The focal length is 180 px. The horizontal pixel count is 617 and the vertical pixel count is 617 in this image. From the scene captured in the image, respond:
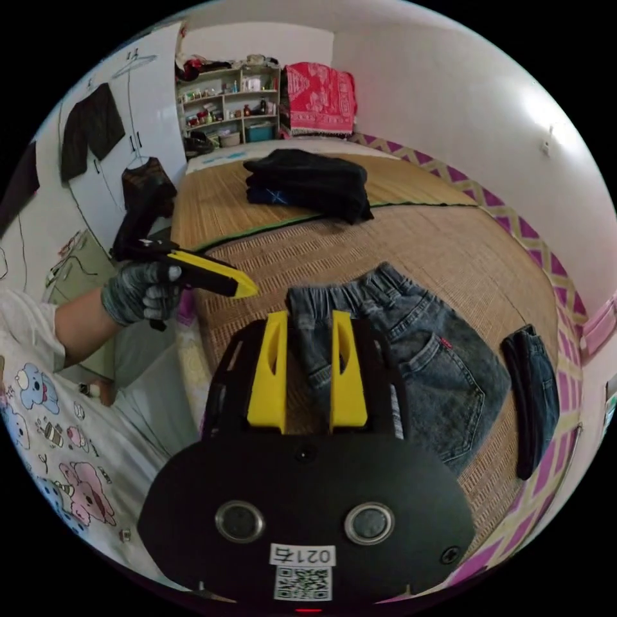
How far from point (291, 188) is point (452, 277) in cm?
51.6

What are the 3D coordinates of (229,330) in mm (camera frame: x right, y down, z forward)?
(-136, 29, 284)

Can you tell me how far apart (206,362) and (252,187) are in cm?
53.7

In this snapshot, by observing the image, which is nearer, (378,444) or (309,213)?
(378,444)

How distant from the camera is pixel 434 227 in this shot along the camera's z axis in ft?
1.840

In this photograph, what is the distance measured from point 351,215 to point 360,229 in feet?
0.222

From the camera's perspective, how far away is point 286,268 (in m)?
0.362

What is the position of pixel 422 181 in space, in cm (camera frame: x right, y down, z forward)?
(82.5, -97.0, 97.6)

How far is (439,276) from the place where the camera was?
40.4 cm

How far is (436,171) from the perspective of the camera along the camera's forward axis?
1297 millimetres

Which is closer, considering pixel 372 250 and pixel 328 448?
pixel 328 448

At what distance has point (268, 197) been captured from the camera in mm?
477

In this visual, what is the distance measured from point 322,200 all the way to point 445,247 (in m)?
0.432

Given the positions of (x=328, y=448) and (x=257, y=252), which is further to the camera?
(x=257, y=252)

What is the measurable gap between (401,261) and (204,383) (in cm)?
49.5

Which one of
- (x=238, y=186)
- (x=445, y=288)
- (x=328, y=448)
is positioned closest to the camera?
(x=328, y=448)

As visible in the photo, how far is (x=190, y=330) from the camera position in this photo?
0.289 meters

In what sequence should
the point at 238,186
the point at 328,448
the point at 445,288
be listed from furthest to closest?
the point at 238,186, the point at 445,288, the point at 328,448

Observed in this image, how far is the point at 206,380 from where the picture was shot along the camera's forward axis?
0.812 feet

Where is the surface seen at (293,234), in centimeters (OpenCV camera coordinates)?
(-4.4, -19.6, 42.6)

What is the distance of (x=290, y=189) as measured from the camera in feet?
1.453

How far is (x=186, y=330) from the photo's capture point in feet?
0.949

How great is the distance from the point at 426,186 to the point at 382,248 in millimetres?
1034
